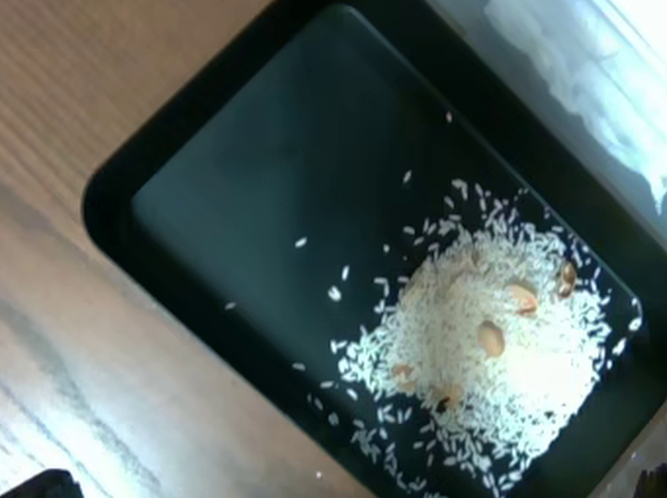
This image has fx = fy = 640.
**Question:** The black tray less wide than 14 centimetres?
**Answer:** no

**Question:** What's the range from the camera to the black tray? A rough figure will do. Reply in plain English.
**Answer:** Around 33 centimetres.

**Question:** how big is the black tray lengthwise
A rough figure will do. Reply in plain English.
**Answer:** close to 28 centimetres

